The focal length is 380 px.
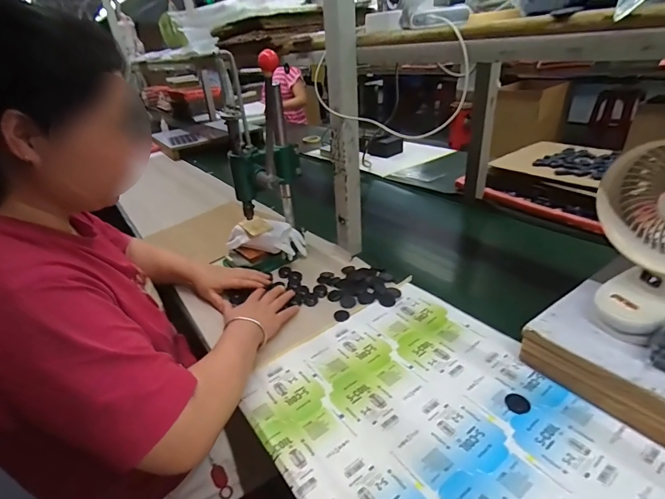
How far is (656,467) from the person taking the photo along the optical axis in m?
0.446

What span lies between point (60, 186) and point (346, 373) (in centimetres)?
48.4

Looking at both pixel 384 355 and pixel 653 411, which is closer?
pixel 653 411

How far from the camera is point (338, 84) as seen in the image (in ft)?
2.270

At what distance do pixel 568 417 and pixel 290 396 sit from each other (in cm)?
36.3

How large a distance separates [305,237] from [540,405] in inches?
23.21

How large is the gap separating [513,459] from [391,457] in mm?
140

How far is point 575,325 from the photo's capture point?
0.556 meters

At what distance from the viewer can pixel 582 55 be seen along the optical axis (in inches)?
16.82

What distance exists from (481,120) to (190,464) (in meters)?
0.979

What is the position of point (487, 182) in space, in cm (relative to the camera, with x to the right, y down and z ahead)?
(43.7, -19.0, 112.0)

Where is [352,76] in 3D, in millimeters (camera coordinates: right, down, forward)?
(33, -316, 693)

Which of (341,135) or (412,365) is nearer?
(412,365)

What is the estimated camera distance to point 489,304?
3.594 feet

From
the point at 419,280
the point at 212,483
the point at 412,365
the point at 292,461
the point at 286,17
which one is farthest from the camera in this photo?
the point at 419,280

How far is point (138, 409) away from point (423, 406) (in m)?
0.362

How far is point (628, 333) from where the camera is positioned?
516 millimetres

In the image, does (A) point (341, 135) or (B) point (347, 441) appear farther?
(A) point (341, 135)

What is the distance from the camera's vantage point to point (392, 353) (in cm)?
61.6

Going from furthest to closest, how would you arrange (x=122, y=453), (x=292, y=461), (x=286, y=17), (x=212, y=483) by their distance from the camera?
1. (x=286, y=17)
2. (x=212, y=483)
3. (x=292, y=461)
4. (x=122, y=453)

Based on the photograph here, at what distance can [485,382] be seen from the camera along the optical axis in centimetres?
55.8

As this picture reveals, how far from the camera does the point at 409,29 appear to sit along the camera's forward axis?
60.6 cm

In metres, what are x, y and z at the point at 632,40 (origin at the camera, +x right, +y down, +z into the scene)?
(0.290, -0.204, 0.395)
